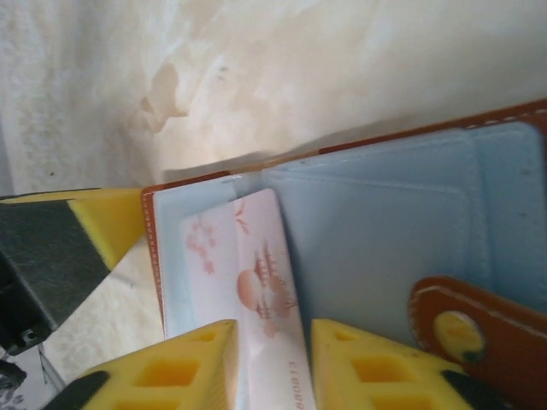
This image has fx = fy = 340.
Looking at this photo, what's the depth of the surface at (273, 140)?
11.1 centimeters.
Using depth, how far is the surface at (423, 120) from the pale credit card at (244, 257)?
6.6 centimeters.
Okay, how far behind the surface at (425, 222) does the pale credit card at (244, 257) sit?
3.9 centimeters.
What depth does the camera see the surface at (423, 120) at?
7.7 centimeters.
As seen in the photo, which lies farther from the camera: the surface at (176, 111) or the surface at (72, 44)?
The surface at (72, 44).
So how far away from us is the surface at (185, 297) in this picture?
14.0 centimeters.
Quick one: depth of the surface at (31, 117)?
36.5 centimeters.
